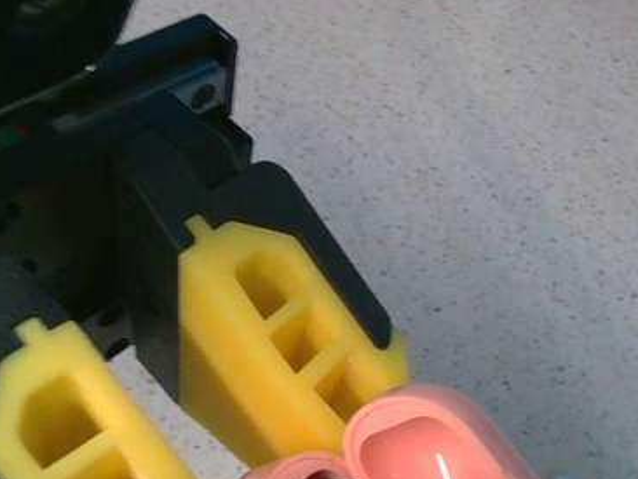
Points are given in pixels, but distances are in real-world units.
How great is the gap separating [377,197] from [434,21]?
0.643 ft

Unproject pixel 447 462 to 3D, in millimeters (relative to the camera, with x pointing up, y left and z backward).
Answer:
(-32, -19, -97)

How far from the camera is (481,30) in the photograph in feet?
1.901

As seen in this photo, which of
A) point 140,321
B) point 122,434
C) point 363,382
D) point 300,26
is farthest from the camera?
point 300,26

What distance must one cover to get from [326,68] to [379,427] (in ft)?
1.519

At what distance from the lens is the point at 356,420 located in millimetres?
99

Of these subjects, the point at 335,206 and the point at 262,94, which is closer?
the point at 335,206

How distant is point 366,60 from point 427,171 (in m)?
0.114

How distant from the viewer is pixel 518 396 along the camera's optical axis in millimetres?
405

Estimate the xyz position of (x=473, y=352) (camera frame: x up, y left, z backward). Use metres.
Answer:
(-0.070, -0.096, -0.417)

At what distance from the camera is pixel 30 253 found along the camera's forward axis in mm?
116

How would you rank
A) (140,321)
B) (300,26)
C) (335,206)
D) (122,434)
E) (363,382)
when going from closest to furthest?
(122,434)
(363,382)
(140,321)
(335,206)
(300,26)

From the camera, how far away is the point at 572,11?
0.609 metres

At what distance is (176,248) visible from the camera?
4.28 inches

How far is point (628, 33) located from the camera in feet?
1.979

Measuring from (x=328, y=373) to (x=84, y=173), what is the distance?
51 millimetres

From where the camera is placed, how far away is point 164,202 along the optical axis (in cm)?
11.0

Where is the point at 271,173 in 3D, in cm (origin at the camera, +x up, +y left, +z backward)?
(1.1, 0.8, -12.0)

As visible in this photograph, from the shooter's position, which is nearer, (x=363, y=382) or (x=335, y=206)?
(x=363, y=382)

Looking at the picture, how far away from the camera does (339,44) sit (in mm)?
549

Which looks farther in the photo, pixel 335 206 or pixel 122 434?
pixel 335 206

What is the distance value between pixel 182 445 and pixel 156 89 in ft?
0.927

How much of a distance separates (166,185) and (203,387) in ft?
0.139
